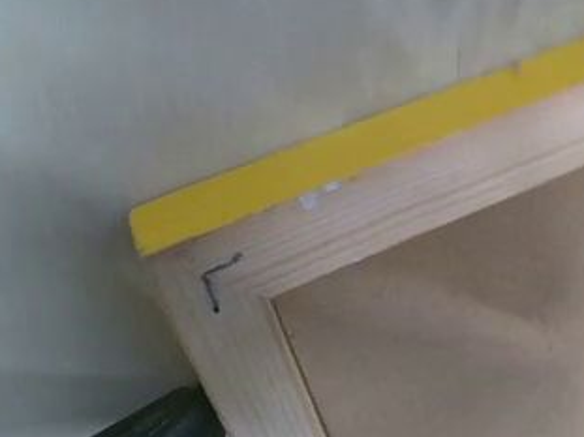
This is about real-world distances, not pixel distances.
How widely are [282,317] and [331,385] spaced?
1.8 centimetres

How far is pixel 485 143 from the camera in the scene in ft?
0.456

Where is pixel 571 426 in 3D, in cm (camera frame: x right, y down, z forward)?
(6.3, 4.7, 17.3)

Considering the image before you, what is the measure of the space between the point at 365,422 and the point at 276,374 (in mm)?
26

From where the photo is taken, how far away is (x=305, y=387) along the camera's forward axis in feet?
0.492

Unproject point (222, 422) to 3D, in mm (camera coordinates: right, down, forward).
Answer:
(-12, 36, 146)

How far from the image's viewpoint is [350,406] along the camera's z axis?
0.157 m

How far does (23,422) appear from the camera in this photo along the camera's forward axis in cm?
14.9

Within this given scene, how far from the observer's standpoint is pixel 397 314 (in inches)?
6.01

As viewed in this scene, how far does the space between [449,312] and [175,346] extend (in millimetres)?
51

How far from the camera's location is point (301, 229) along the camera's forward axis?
0.136 metres

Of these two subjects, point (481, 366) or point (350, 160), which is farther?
point (481, 366)

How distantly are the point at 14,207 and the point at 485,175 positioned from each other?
0.077 meters

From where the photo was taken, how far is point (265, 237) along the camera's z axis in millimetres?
135

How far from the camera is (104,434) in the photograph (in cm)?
11.9

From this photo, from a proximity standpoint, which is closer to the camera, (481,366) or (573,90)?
(573,90)

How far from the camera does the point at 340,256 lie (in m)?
0.141

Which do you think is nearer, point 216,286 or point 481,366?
point 216,286

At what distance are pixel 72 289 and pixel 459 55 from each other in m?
0.078

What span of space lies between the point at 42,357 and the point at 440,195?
0.073m

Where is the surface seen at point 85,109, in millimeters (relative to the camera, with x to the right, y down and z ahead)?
(-31, -16, 134)
